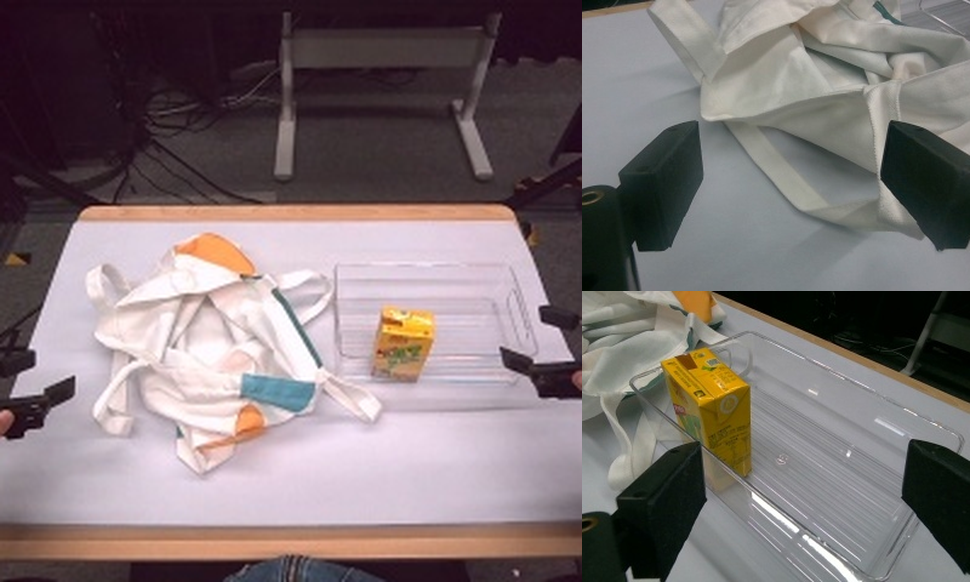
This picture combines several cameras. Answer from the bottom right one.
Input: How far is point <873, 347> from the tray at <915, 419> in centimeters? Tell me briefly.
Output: Going straight from point <873, 347> to the tray at <915, 419> covers 177.9 cm.
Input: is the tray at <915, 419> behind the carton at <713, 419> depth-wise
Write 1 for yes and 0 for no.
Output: 1
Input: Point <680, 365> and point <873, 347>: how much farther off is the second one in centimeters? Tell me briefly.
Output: Relative to point <680, 365>, point <873, 347> is further back by 163.4 cm.
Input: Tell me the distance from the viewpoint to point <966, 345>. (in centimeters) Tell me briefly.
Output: In this image, the depth of point <966, 345> is roughly 142.6 cm.
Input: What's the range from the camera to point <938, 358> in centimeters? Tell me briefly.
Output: Point <938, 358> is at a depth of 178.4 cm.
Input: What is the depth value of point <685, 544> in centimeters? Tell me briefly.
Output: In this image, the depth of point <685, 544> is roughly 22.1 cm.
